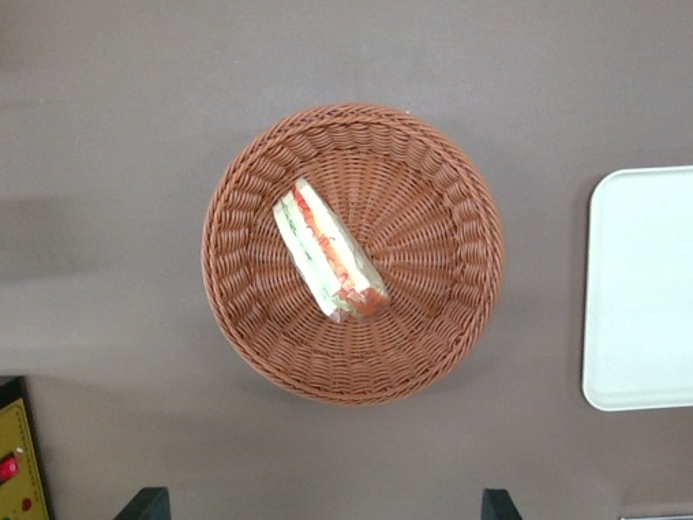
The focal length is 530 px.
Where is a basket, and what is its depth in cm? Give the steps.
Position in the image: (407, 191)
Endpoints: (202, 254), (502, 254)
Span in pixels = 502 - 202 = 300 px
Real span ≈ 29.0 cm
Distance = focal length * real span / span in pixels = 530 * 29.0 / 300 = 51.2 cm
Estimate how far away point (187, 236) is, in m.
0.56
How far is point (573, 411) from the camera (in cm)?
61.3
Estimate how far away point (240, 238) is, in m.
0.54
